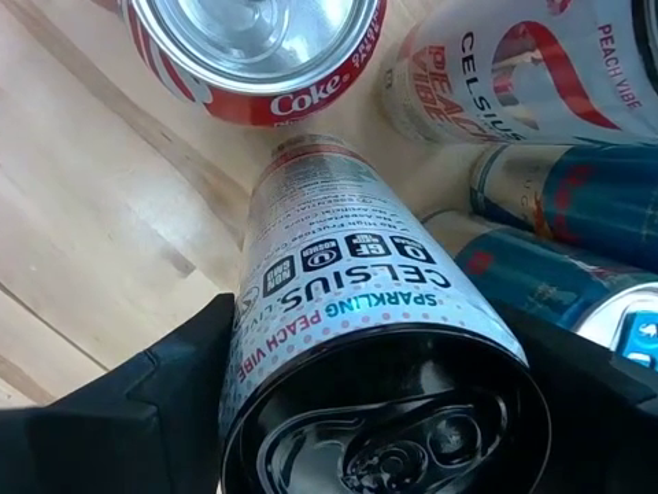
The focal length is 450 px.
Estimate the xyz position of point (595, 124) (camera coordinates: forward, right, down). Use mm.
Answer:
(97, 59, -27)

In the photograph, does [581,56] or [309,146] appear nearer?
[581,56]

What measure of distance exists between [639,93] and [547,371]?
0.05m

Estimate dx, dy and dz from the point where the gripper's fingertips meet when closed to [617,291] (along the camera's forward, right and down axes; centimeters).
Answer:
(0.3, 6.2, -0.7)

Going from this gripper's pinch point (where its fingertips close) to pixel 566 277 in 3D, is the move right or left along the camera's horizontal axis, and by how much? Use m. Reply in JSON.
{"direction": "right", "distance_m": 0.056}

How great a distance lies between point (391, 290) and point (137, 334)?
246mm

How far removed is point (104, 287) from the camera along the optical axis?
0.27 metres

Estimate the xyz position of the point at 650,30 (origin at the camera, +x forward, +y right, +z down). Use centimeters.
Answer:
(7.7, 5.6, -3.8)

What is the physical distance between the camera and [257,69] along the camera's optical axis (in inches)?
3.83

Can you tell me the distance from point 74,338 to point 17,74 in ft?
0.50

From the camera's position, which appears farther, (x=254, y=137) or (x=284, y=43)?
(x=254, y=137)

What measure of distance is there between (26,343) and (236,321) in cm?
24.7

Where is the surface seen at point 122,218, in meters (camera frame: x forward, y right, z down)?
(0.261, -0.120, -0.016)

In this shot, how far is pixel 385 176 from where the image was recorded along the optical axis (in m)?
0.23

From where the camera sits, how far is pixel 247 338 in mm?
77

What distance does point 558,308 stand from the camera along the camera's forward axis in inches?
4.67

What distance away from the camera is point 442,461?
77mm

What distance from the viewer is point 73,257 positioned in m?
0.26

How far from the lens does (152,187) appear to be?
0.852 feet

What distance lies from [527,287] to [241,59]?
3.97 inches

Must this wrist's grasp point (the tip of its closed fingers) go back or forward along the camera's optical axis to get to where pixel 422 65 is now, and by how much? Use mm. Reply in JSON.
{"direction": "forward", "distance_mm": 49}

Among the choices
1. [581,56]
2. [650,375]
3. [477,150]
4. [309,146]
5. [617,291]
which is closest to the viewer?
[650,375]

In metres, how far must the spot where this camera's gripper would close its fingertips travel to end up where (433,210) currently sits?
0.14

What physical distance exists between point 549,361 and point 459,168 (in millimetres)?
177

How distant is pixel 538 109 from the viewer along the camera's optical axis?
109mm

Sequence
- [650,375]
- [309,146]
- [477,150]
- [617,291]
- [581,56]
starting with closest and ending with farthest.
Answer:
[650,375]
[581,56]
[617,291]
[309,146]
[477,150]

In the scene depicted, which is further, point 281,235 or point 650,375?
point 281,235
